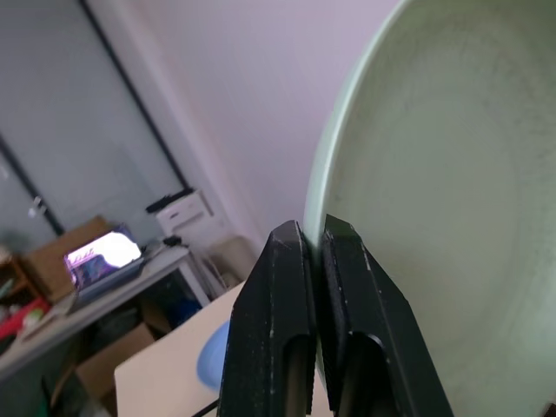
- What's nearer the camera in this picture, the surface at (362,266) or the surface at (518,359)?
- the surface at (362,266)
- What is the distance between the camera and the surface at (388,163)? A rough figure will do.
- 12 centimetres
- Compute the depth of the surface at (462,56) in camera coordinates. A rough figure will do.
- 13 centimetres
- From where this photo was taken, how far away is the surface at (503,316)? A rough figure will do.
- 16 centimetres
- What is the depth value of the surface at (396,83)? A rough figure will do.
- 11 centimetres
